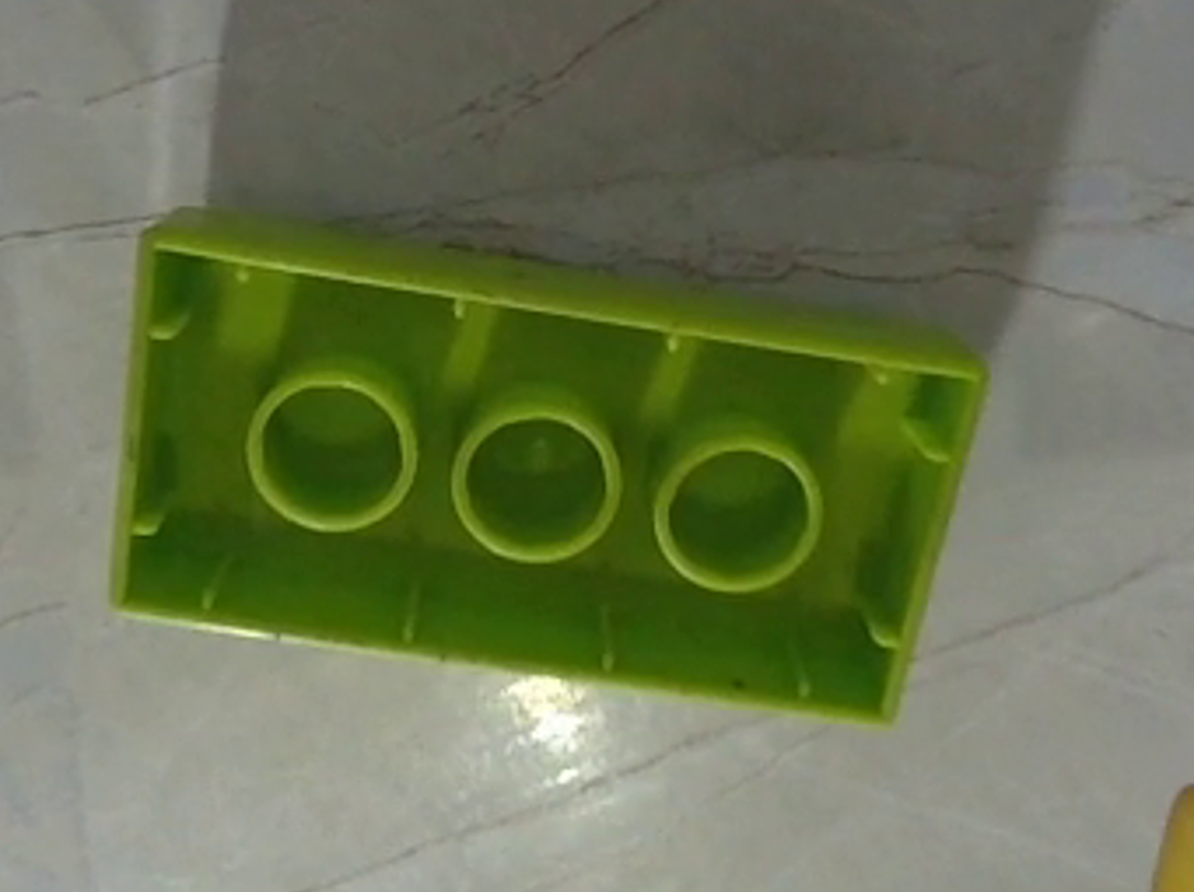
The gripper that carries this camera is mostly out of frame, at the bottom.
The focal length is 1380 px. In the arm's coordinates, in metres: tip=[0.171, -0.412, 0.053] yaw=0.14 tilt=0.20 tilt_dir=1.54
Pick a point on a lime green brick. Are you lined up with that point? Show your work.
Lime green brick: at (537, 508)
Spot straight below the gripper: (519, 636)
Offset right in the picture ~ 0.001 m
Offset up in the picture ~ 0.017 m
Picture right, in the arm's axes = (cos(yaw), sin(yaw)) = (cos(0.14), sin(0.14)) = (0.990, 0.140)
Picture up, in the arm's axes = (-sin(yaw), cos(yaw)) = (-0.140, 0.990)
Move = offset right * picture right + offset up * picture up = 0.001 * (0.990, 0.140) + 0.017 * (-0.140, 0.990) = (-0.001, 0.017) m
New position = tip + move = (0.171, -0.412) + (-0.001, 0.017) = (0.170, -0.395) m
Distance to move = sqrt((-0.001)**2 + 0.017**2) = 0.017 m
Lined up (within 0.02 m)? 0.017 < 0.02, so yes
